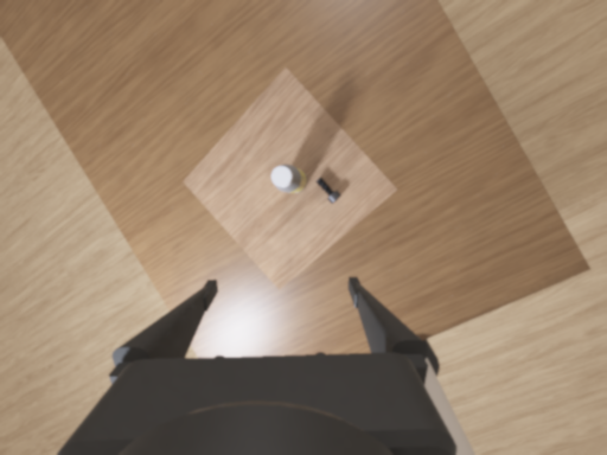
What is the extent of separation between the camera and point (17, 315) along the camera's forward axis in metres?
1.577

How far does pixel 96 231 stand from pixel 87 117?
1141 millimetres

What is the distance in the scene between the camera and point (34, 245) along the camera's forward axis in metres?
1.481

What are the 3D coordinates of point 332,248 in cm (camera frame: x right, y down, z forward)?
(5.7, 4.1, 48.0)

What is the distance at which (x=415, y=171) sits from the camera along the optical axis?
1.435 ft

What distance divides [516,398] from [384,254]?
128.2 centimetres

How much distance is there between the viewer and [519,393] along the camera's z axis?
111.6 cm

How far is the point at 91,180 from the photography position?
55.3 centimetres

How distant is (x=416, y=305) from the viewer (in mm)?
467

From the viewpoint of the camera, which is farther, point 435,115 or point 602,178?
point 602,178

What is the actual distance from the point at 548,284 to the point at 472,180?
0.224 m

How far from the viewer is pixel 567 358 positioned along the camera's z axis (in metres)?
1.064

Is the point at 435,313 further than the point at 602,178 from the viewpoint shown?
No

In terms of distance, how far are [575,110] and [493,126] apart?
3.140ft

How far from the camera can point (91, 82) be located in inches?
20.58

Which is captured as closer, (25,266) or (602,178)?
(602,178)

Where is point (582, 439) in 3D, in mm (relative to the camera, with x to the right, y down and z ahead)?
(1249, 947, 1095)
